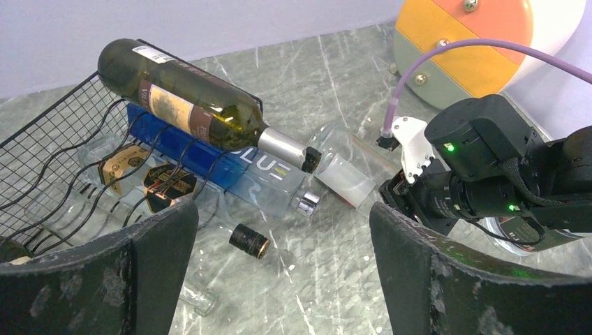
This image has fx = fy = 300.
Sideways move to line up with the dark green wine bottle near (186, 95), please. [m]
Left 0.118 meters.
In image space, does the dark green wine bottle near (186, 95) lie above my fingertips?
Yep.
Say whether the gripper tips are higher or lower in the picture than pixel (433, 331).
Higher.
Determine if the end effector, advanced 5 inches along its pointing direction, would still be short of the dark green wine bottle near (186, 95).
Yep.
